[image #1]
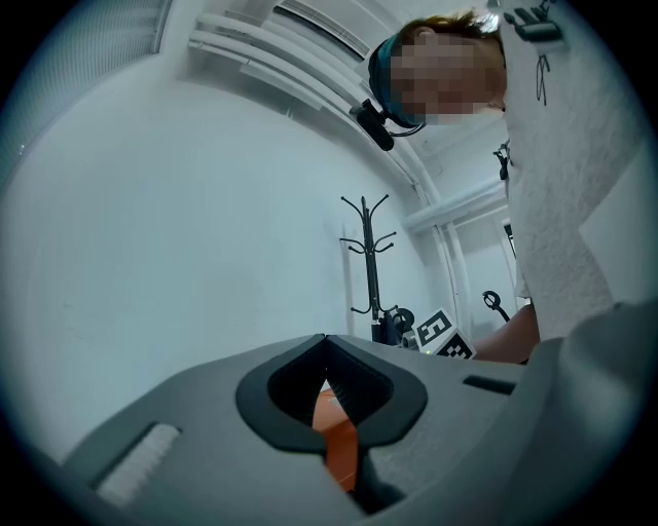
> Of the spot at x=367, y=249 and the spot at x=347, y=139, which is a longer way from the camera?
the spot at x=347, y=139
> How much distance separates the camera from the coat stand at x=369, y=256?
84.2 centimeters
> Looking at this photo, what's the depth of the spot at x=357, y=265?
106.0 centimeters
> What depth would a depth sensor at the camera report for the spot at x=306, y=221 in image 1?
89.3 centimeters
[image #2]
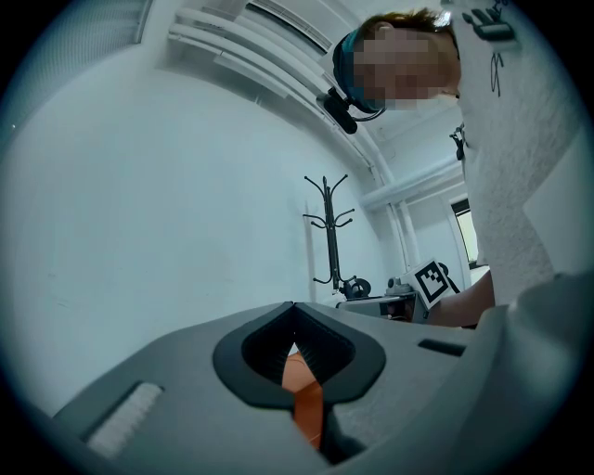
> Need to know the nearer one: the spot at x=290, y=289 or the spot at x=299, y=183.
the spot at x=290, y=289
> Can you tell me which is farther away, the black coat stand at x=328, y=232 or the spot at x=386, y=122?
the spot at x=386, y=122
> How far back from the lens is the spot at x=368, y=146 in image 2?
165.8 centimeters
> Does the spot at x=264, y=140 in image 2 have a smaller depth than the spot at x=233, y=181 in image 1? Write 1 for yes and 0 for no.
0
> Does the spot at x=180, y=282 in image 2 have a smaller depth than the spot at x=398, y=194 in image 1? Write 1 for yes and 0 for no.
1
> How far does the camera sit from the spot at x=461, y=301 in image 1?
136.5 centimeters
